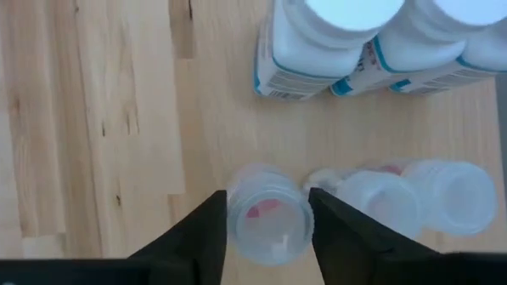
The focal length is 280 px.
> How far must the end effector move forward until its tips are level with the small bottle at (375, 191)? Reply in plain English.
Approximately 6 mm.
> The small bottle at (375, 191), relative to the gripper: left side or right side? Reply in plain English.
Right for the small bottle at (375, 191).
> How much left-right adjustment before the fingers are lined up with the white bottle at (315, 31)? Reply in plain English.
It's 16 mm right.
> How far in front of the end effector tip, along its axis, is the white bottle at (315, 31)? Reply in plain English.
Something like 7 mm.
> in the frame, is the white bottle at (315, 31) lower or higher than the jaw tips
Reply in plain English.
In the frame, the white bottle at (315, 31) appears higher than the jaw tips.
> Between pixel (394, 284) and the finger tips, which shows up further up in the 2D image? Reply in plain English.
In the 2D image, the finger tips appear further up.
